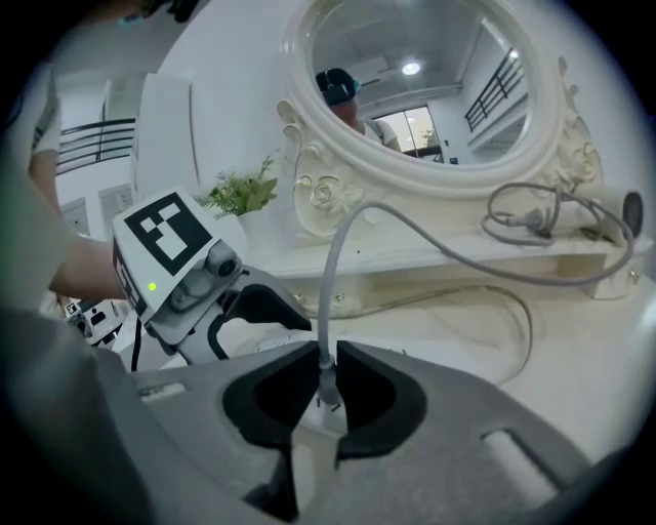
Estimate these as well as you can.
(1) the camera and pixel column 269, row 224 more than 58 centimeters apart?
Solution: Nope.
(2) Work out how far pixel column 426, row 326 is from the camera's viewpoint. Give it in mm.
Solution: 164 millimeters.
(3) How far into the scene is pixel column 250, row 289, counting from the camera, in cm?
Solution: 15.6 centimeters.
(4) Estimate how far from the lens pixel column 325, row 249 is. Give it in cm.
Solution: 28.3 centimeters.
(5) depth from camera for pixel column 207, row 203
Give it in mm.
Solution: 243 millimeters.
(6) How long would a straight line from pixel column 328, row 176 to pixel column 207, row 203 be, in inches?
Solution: 9.4 inches.
